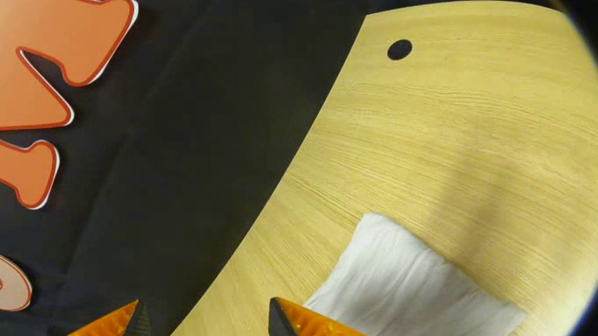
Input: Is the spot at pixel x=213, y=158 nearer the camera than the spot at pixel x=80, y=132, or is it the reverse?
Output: The spot at pixel x=80, y=132
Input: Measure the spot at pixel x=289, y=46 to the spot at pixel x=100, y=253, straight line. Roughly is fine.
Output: Roughly 53 cm
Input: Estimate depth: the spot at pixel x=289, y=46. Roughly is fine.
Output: Roughly 45 cm
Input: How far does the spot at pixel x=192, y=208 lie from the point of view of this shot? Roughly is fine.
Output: Roughly 47 cm
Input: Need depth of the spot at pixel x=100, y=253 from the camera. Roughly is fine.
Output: Roughly 40 cm
